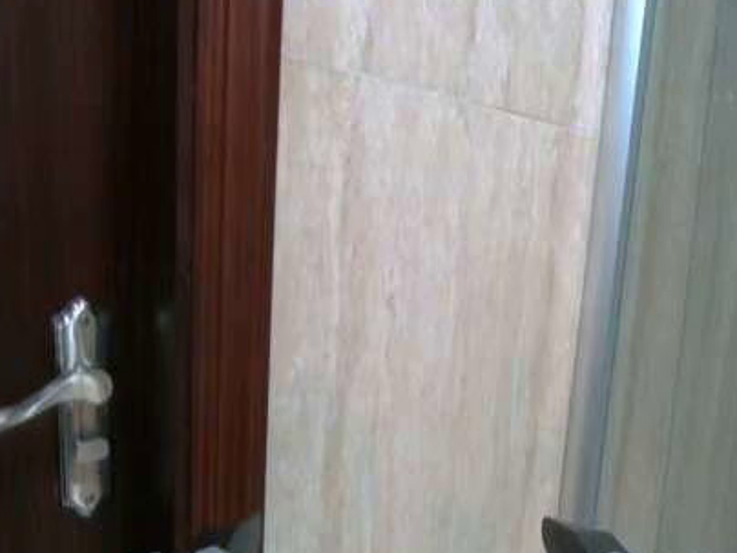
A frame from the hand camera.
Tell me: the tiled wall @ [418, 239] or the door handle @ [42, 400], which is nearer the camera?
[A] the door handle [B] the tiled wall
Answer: [A]
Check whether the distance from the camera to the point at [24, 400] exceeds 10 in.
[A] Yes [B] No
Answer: [A]
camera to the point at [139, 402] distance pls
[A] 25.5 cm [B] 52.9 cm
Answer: [B]
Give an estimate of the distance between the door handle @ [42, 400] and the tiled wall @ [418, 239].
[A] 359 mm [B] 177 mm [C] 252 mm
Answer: [A]
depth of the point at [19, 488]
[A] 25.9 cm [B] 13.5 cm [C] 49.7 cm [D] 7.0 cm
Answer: [C]
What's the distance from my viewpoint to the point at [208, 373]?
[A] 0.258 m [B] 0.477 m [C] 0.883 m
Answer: [B]
